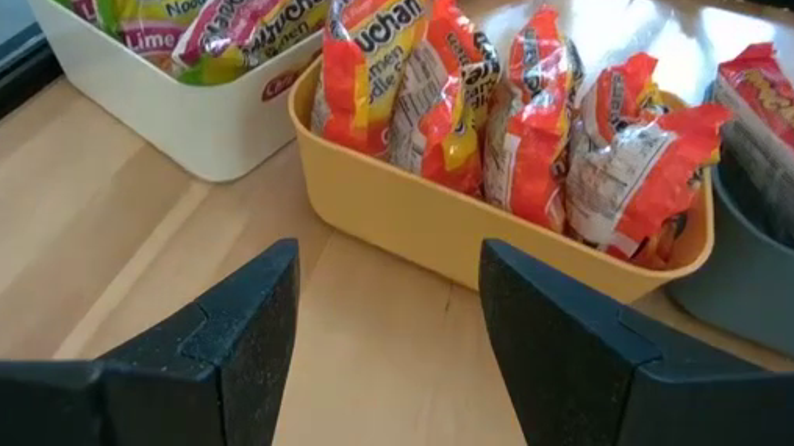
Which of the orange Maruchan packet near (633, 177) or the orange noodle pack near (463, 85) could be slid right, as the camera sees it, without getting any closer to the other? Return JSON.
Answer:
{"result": "the orange Maruchan packet"}
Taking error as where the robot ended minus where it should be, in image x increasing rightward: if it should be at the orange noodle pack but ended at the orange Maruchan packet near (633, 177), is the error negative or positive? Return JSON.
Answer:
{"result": "positive"}
